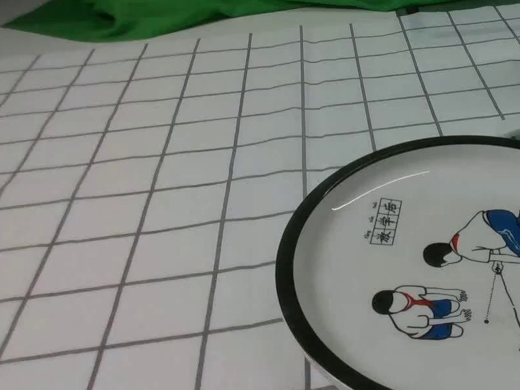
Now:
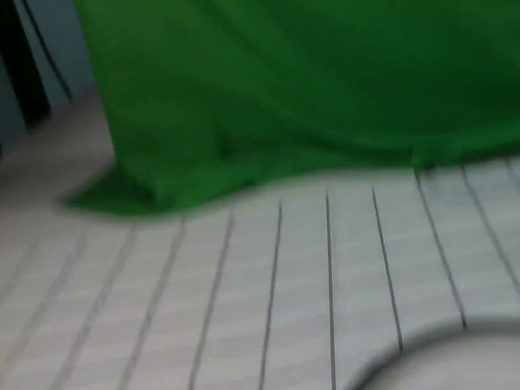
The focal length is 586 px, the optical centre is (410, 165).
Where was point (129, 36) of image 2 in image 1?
out of view
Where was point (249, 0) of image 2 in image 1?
out of view
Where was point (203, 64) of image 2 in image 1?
out of view
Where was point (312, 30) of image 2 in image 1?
out of view
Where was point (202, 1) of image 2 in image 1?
out of view
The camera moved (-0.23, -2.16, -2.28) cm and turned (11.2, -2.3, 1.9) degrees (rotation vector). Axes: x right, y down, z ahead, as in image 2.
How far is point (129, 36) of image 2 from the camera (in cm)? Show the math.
Same point in image 1: out of view, so can't triangulate
Depth by eye ≈ 60.0 cm
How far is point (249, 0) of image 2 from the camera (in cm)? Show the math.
Same point in image 1: out of view, so can't triangulate
Depth by eye ≈ 59.6 cm
